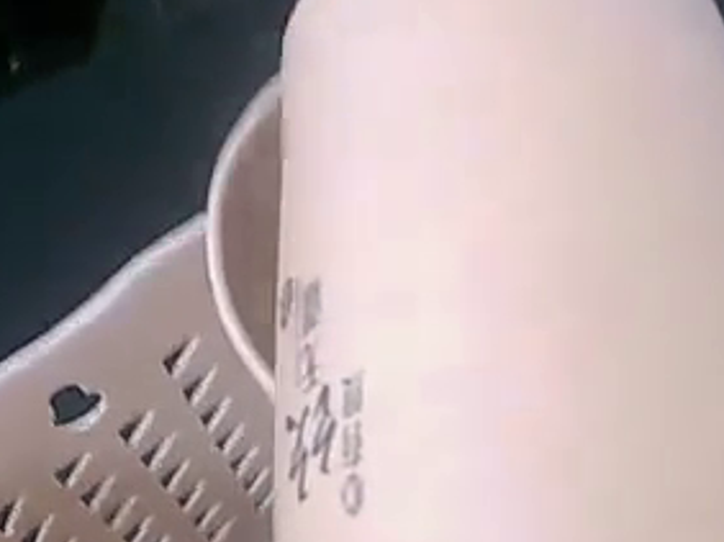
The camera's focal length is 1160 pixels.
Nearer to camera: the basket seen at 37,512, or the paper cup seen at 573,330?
The paper cup.
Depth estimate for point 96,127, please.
42.7 centimetres.
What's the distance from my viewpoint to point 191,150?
41.9 centimetres.
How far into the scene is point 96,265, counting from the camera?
40.3 centimetres.
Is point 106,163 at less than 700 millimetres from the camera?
Yes.
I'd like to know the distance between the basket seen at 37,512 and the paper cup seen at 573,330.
15.4 centimetres.
